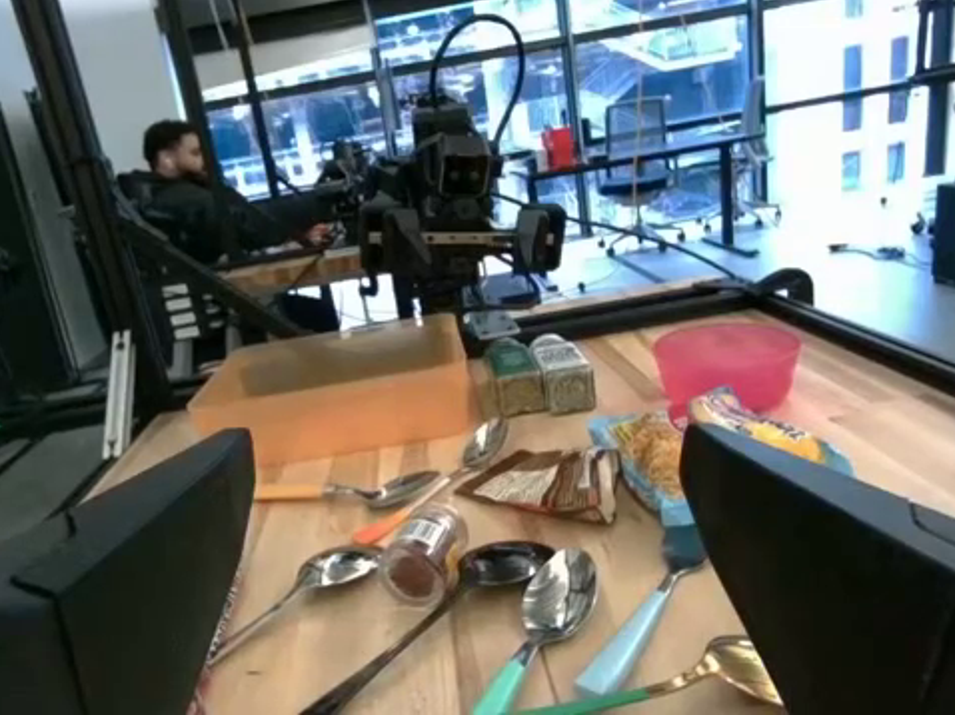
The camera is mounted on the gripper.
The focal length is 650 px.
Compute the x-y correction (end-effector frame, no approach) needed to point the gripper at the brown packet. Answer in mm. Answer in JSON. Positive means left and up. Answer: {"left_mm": -78, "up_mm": -178}
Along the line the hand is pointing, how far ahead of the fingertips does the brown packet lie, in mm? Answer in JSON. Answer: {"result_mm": 278}
